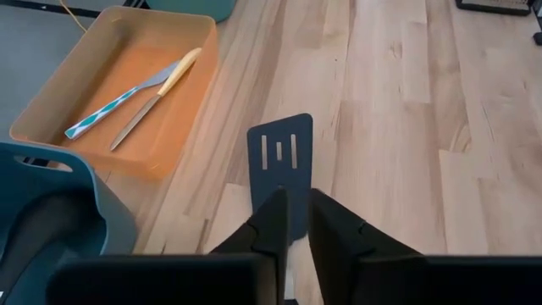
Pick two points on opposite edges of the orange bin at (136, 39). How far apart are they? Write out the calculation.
Physical span ≈ 19.5 cm
Edges: (64, 61), (198, 108)
Span in the image = √((198 - 64)² + (108 - 61)²) = 142 px
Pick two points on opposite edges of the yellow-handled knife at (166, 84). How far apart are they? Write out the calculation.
Physical span ≈ 21.3 cm
Edges: (111, 150), (198, 47)
Span in the image = √((198 - 111)² + (150 - 47)²) = 135 px
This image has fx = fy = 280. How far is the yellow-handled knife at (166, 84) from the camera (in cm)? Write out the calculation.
Depth = focal length × physical span / span in the image = 280 × 21.3 / 135 = 44.2 cm
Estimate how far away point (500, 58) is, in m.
0.452
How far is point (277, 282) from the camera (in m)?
0.066
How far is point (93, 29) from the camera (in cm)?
41.2
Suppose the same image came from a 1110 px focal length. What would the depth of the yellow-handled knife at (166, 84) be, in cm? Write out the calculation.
Depth = focal length × physical span / span in the image = 1110 × 21.3 / 135 = 175.1 cm
